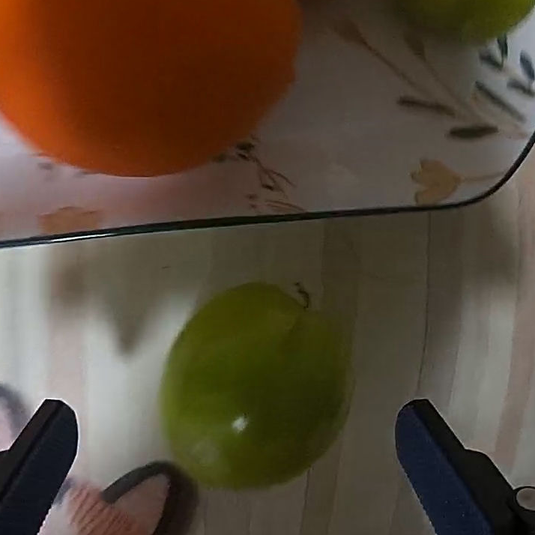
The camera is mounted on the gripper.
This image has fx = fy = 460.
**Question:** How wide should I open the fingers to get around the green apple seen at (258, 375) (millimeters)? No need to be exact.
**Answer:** 51

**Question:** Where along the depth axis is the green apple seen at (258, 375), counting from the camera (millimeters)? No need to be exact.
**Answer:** 111

